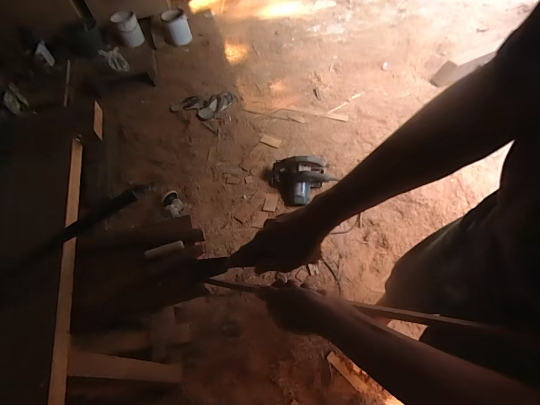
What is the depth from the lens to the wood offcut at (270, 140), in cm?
167.9
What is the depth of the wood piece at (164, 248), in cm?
57.0
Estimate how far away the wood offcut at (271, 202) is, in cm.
149.3
